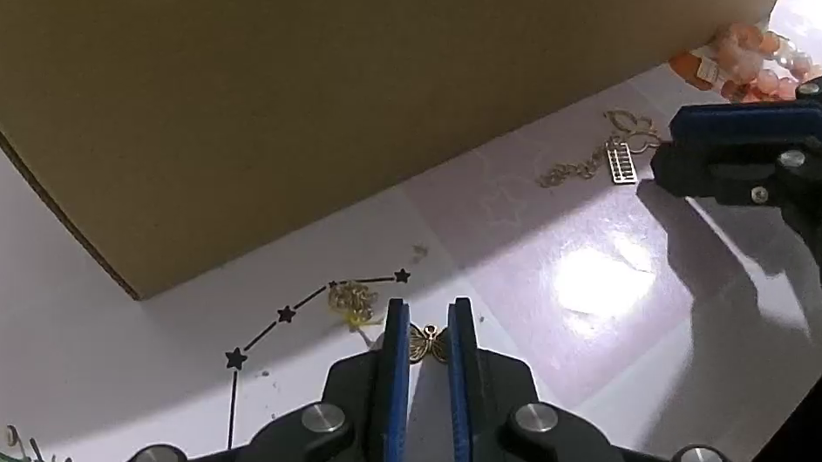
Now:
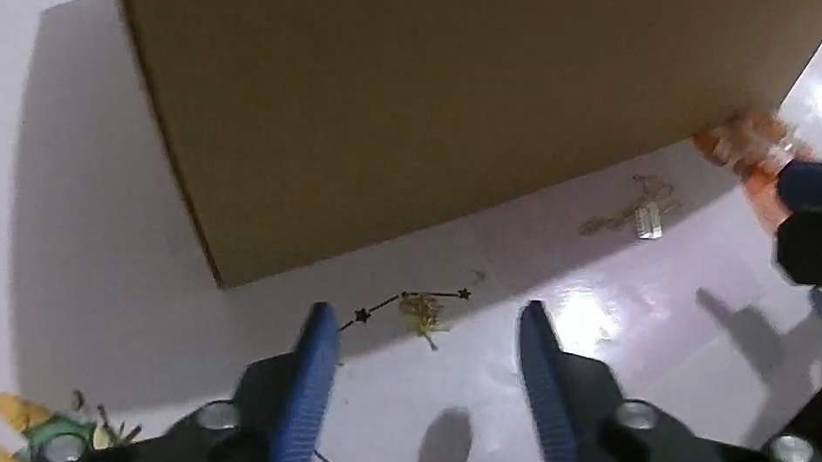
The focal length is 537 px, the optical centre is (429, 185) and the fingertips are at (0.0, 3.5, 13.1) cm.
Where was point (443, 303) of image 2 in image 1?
[377, 290]
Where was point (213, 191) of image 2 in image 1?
[76, 196]
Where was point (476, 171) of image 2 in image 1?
[393, 127]
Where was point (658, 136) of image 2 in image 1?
[626, 64]
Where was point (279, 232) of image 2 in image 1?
[173, 231]
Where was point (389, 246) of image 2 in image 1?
[314, 229]
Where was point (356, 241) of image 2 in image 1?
[273, 228]
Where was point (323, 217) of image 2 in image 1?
[219, 207]
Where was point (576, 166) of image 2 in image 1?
[527, 108]
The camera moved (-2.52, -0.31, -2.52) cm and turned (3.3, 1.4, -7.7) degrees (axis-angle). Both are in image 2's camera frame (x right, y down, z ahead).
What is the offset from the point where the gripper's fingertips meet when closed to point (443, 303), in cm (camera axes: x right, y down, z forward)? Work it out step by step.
Match in image 1: (377, 290)
Lens distortion: small
With the camera's turn undone = (377, 290) rotated by (-3.3, -1.4, 7.7) degrees = (347, 314)
Disparity in x = 347 − 443 = -96 px
Pixels from centre = 347 − 429 = -82 px
Depth = (focal length × move right − pixels from centre × move ahead) ÷ disparity = (537 × (-2.52) − (-82) × (-2.52)) ÷ (-96) = (-1353.24 − 206.64) ÷ (-96) = -1559.88 ÷ (-96) = 16.2 cm
Right of the camera = (x − centre x) × depth ÷ focal length = (443 − 429) × 16.2 ÷ 537 = 0.4 cm
Down from the camera = (y − centre y) × depth ÷ focal length = (303 − 185) × 16.2 ÷ 537 = 3.6 cm
From the fingertips = (right, down, depth) − fingertips = (0.4, 3.6, 16.2) − (0.0, 3.5, 13.1) = (0.4, 0.1, 3.1) cm
Would closing now pinch that exact spot? no
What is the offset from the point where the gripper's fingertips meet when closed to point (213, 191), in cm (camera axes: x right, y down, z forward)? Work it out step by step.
Match in image 1: (76, 196)
Lens distortion: too large to triangulate
Estimated depth ≈ 12.0 cm
Right of the camera ≈ -5.1 cm
Down from the camera ≈ 0.1 cm
From the fingertips = (right, down, depth) − fingertips = (-5.1, 0.1, 12.0) − (0.0, 3.5, 13.1) = (-5.1, -3.4, -1.1) cm
Would closing now pinch that exact spot? no
